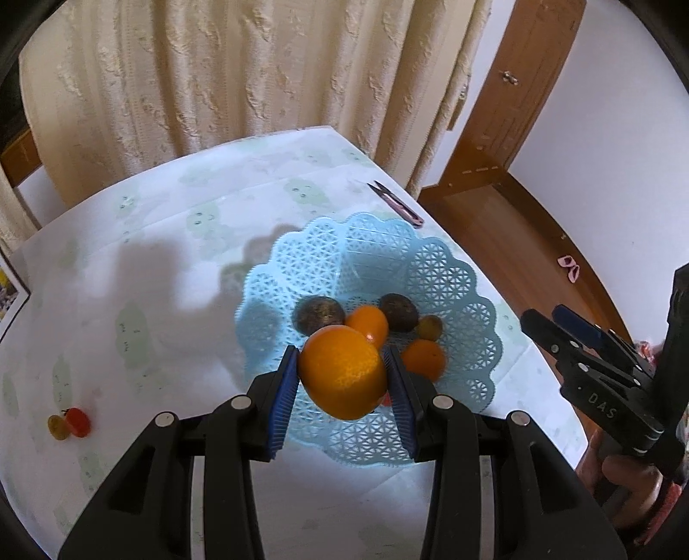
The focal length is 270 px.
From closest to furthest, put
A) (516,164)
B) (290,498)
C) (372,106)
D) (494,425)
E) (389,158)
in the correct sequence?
(494,425), (290,498), (372,106), (389,158), (516,164)

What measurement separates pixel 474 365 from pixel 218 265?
0.27 meters

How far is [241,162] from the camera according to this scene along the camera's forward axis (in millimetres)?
349

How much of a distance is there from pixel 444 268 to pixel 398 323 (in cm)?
7.4

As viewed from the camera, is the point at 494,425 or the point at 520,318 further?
the point at 520,318

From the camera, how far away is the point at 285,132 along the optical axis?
0.40m

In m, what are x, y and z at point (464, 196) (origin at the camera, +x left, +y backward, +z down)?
(-0.887, -1.693, -0.632)

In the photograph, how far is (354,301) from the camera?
255 millimetres

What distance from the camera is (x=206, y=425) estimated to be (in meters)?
0.07

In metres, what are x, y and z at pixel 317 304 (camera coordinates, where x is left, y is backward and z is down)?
(0.020, -0.220, 0.017)

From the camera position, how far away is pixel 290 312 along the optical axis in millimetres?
224

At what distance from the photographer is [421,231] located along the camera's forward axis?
328 mm

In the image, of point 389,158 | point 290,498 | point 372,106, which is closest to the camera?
point 290,498

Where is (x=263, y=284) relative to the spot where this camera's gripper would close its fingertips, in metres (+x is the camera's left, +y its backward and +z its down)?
(0.062, -0.073, -0.034)

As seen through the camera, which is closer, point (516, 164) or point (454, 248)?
point (454, 248)

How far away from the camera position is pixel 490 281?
131.5cm

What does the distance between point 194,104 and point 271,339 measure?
19.51 inches

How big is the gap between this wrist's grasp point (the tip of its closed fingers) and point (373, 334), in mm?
79

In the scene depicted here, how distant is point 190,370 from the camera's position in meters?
0.20

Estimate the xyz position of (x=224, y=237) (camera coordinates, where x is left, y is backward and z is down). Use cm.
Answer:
(13.2, -27.3, -5.2)

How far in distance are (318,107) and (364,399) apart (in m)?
0.74

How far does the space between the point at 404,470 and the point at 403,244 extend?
211 mm

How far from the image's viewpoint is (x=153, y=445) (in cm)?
5.0

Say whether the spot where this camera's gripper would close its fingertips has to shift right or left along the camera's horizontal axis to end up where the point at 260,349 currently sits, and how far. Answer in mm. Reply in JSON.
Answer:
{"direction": "left", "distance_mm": 58}

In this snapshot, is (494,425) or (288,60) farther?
(288,60)

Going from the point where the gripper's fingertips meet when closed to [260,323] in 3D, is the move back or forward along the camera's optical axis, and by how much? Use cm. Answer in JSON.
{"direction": "forward", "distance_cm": 6.0}

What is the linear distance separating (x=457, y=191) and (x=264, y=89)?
1.59 metres
